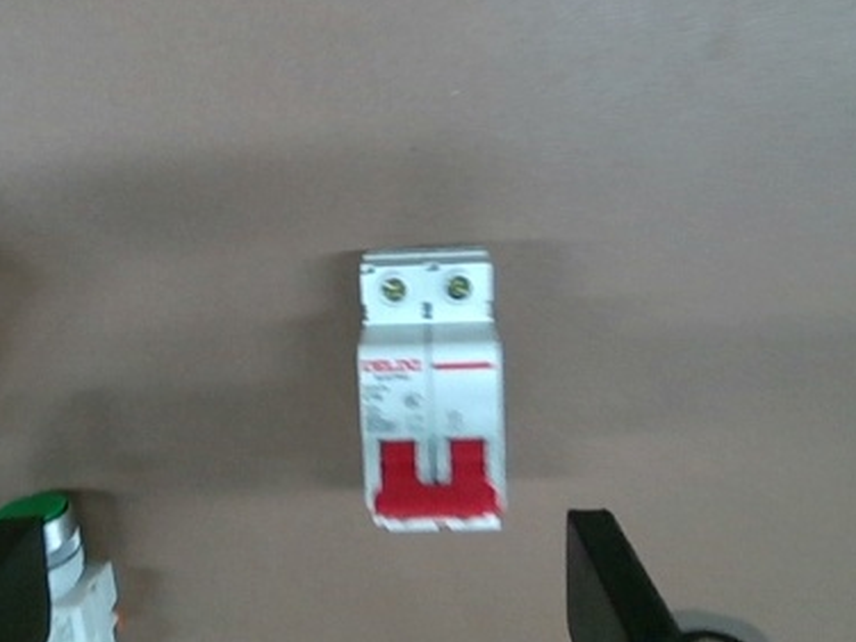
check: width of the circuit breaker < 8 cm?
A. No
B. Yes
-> B
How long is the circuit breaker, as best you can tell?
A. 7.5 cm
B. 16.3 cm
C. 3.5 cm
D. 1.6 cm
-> A
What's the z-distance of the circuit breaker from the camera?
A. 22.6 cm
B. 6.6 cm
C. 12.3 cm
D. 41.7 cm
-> A
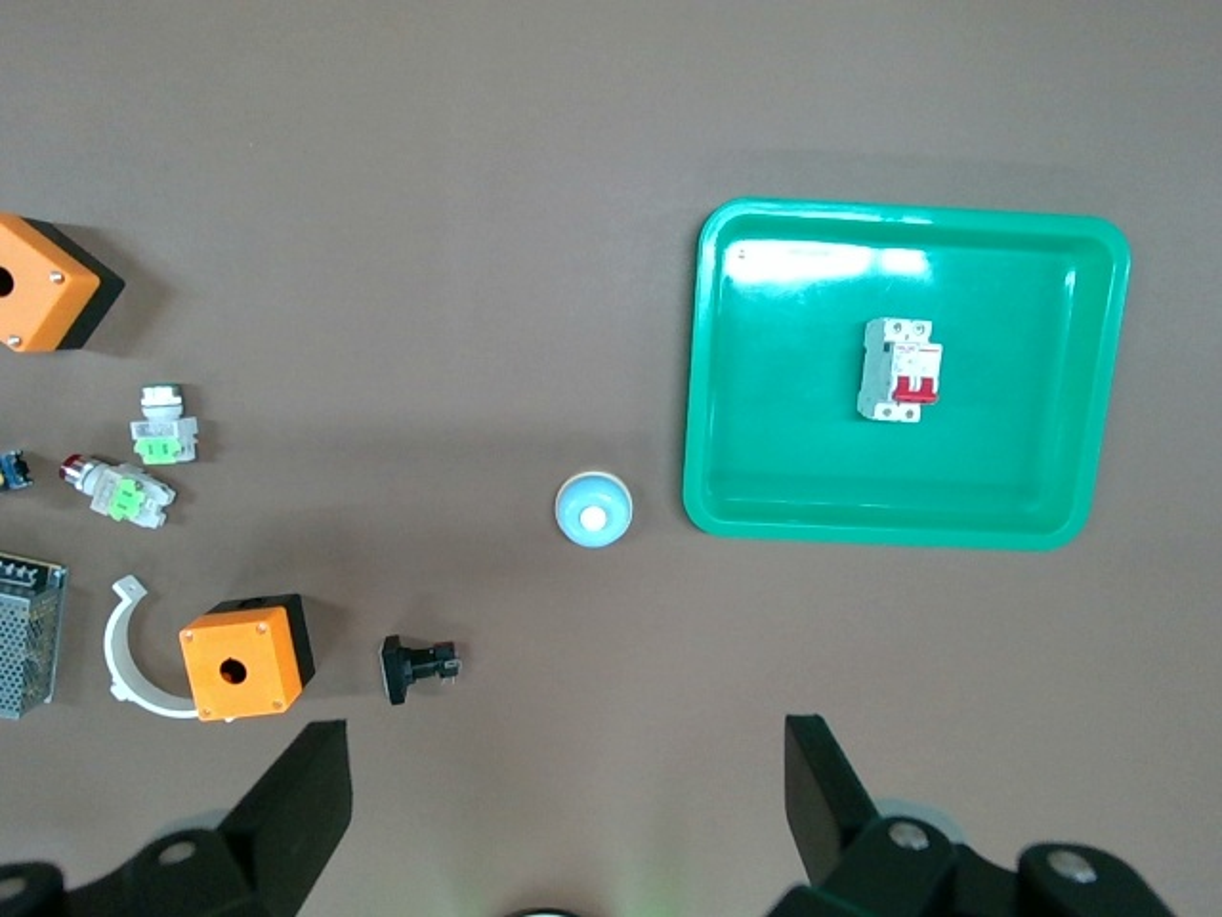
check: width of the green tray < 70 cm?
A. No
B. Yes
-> B
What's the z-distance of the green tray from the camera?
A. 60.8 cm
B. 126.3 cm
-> A
